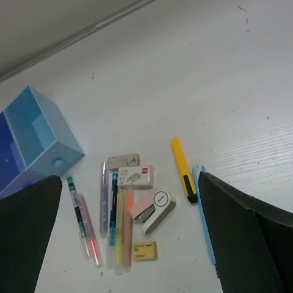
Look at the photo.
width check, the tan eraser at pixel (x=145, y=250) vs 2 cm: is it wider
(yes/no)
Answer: Yes
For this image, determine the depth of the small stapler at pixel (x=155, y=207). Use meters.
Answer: Roughly 0.326 m
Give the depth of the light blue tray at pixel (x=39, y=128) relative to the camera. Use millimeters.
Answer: Roughly 510 mm
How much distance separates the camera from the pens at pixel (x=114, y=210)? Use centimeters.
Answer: Roughly 37.2 cm
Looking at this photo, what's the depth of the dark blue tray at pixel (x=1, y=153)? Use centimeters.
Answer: Roughly 49.5 cm
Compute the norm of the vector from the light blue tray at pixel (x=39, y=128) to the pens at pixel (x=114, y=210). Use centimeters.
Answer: Roughly 26.1 cm
